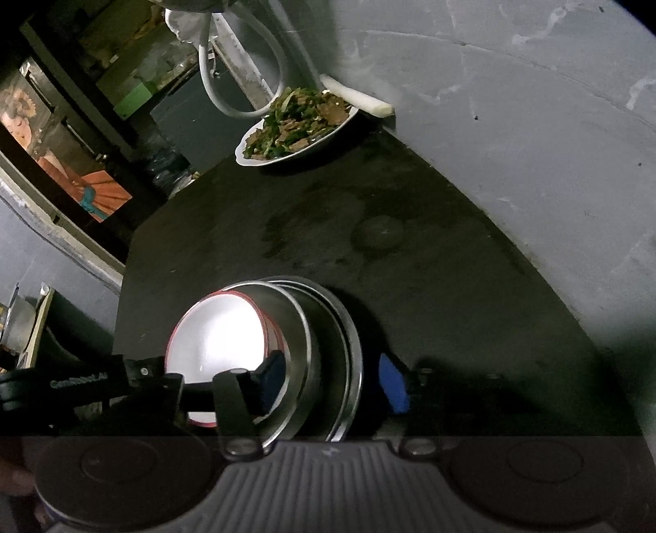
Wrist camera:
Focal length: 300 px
Prompt: What is the distance between the camera and the metal bowls located at (324, 328) (millimeters)? A rough figure will do. Format: JSON
Response: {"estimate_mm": 190}

Prompt: Of the white bowl located at (222, 332) and pixel (422, 244), which has the smaller depth? Format: JSON
Response: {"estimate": "white bowl located at (222, 332)"}

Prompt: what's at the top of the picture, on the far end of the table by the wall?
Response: it's a white plate of food with green vegetables and brown pieces.

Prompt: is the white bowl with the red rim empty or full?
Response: the white bowl looks empty.

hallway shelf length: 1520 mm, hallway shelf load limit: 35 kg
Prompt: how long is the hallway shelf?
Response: 1520 mm

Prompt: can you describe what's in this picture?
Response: a gripper is reaching toward some stacked bowls on a dark table against a grey wall, with a plate of food at the far end.

